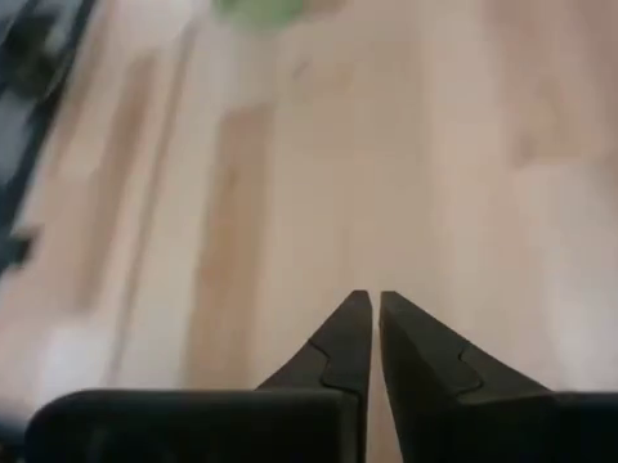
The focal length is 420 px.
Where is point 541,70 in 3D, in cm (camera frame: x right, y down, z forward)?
(13.2, -9.2, 22.8)

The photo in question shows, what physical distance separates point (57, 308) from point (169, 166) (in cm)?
10.7

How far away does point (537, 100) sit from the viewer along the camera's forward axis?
221mm

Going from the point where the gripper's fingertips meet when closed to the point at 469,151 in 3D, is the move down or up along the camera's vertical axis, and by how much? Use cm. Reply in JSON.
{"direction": "up", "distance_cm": 6.3}

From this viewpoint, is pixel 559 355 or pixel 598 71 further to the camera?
pixel 598 71

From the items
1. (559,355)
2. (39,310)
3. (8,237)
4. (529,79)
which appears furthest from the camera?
(8,237)

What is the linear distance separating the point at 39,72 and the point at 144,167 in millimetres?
123

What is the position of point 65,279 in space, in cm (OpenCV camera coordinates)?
(-14.7, 2.9, 26.1)

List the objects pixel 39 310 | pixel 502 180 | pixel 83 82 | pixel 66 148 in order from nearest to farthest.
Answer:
pixel 502 180 → pixel 39 310 → pixel 66 148 → pixel 83 82

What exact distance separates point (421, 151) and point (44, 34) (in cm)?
29.9

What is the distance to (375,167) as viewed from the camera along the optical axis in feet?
0.761

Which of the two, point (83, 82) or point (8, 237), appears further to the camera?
point (83, 82)

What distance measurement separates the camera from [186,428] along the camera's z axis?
3.7 cm

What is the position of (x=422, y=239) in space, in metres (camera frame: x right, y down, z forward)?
(0.057, 0.004, 0.207)

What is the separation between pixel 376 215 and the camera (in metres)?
0.219

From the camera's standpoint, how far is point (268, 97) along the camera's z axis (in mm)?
278

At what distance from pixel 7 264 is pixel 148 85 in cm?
15.4

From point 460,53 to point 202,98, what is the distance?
0.172 metres

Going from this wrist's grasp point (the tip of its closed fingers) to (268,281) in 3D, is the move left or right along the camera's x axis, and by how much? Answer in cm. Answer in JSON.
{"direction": "left", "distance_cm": 3.8}

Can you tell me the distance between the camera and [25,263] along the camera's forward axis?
0.275 meters

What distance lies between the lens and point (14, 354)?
24.8 centimetres

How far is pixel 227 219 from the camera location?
0.806 ft

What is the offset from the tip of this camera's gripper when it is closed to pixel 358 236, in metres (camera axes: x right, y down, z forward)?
(0.009, -0.017, 0.110)

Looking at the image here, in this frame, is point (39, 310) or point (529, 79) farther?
point (39, 310)

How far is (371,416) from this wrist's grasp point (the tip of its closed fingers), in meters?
0.095

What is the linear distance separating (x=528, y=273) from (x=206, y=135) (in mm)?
208

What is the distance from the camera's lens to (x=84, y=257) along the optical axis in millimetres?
264
